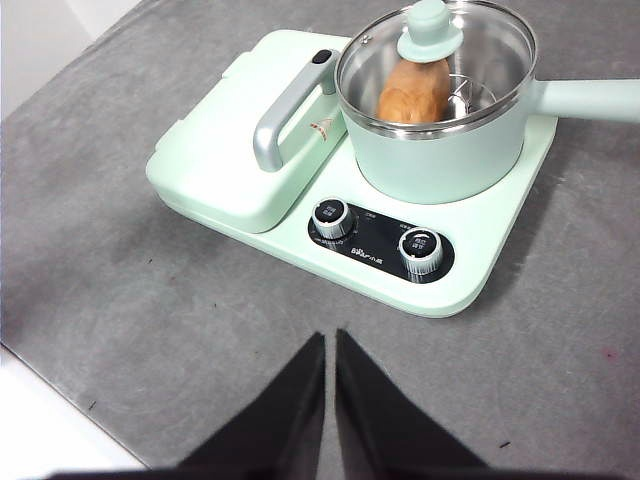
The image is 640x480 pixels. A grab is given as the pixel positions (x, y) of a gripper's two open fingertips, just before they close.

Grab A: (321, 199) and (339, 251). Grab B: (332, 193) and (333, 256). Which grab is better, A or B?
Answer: A

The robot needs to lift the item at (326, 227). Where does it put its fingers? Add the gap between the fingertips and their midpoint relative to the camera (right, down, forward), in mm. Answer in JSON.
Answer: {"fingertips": [[306, 206], [362, 242]], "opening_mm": 70, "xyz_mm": [5, -14, 401]}

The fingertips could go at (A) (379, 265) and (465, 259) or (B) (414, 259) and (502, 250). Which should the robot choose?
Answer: A

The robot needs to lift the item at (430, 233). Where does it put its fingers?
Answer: [[387, 258], [454, 250]]

